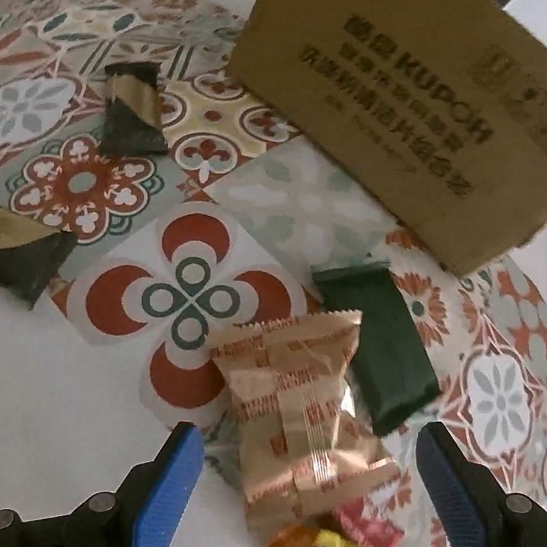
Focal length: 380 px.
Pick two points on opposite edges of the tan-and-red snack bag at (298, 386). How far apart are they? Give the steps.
Physical size ~ 8.3 cm
Edge pixels: (284, 319), (325, 512)
Size in the image = sqrt((325 - 284)**2 + (512 - 319)**2) = 197 px
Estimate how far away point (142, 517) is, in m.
0.069
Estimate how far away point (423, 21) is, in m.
0.138
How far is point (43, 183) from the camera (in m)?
0.151
